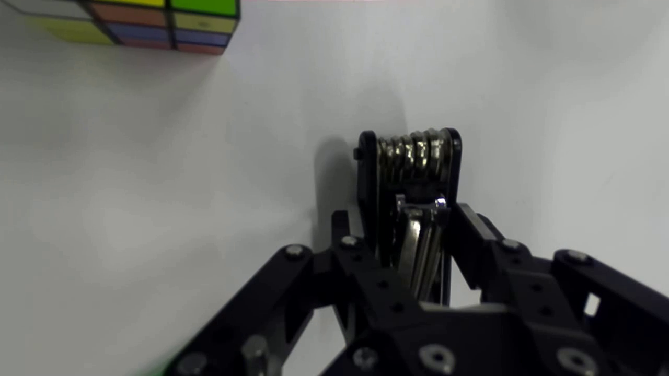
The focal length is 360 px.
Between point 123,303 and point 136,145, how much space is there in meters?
0.06

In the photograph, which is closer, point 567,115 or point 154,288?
point 154,288

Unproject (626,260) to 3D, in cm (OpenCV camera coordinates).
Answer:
(21.6, 5.3, 26.0)

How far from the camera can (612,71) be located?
0.724 feet

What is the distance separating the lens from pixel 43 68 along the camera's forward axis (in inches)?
4.84

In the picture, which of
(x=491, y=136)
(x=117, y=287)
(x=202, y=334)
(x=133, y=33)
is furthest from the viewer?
(x=491, y=136)

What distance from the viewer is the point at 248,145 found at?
5.97 inches

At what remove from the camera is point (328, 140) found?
164 millimetres

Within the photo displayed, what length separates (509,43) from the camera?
0.623 ft

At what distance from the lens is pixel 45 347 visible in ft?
0.45

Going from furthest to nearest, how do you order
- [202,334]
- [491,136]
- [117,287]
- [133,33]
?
1. [491,136]
2. [117,287]
3. [133,33]
4. [202,334]

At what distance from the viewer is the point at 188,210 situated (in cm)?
14.7

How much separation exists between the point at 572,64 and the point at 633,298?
159 millimetres

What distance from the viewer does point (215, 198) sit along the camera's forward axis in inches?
5.92

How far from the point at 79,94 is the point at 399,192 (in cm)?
12.8

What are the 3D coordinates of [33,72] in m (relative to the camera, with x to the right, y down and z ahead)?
(-0.101, -0.039, 0.122)

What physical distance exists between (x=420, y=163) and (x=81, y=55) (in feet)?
0.44

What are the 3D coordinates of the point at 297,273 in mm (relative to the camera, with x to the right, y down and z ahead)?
(-10, 26, 109)

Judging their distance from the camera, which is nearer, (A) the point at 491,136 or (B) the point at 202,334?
(B) the point at 202,334

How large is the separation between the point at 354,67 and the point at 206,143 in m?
0.07

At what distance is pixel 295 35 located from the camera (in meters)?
0.15

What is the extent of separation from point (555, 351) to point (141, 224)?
14.0cm

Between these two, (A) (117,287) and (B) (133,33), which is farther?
(A) (117,287)
